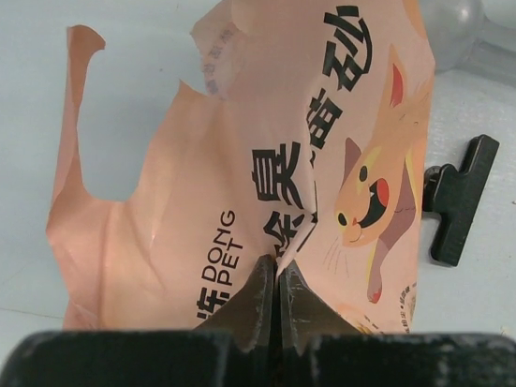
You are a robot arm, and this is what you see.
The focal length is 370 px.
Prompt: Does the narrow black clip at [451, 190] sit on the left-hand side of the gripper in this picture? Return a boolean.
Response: False

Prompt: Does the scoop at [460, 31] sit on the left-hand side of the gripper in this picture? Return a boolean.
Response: False

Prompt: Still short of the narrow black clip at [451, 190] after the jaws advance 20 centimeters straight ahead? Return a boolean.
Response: False

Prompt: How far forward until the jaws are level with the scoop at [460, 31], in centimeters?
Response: Close to 19.0 centimeters.

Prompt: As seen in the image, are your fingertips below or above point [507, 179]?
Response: In the image, the fingertips are below point [507, 179].

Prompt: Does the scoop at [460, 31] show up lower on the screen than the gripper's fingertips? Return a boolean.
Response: False.

